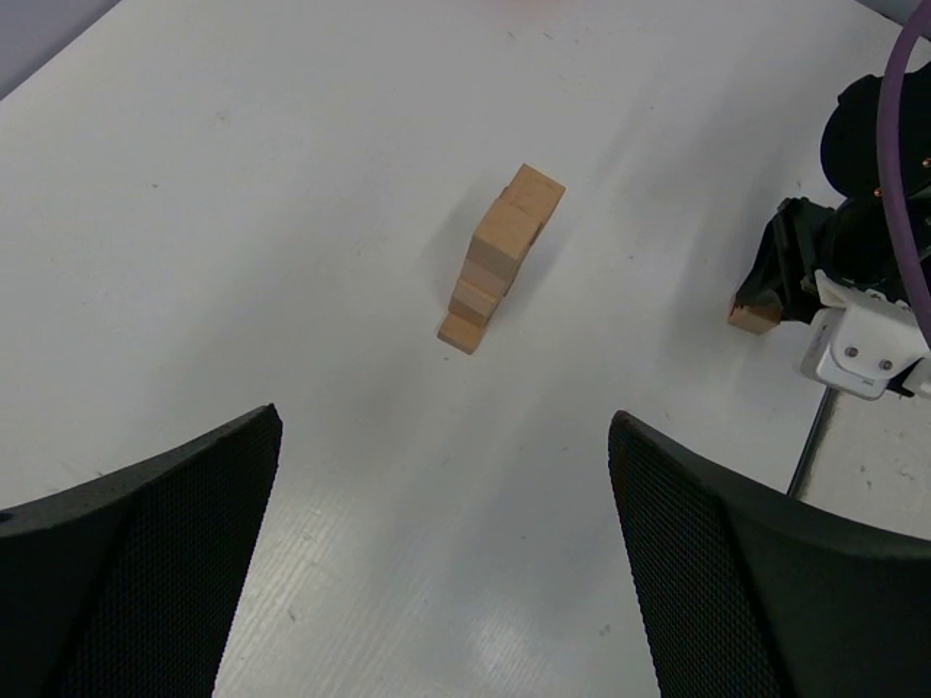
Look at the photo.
How far in front of the end effector tip, along its axis, is the plain wood block at [531, 189]? Report lengths in meters.
=> 0.207 meters
What's the horizontal offset of the plain wood block at [531, 189] from the tool tip in this view? Report lengths in meters.
=> right by 0.043 meters
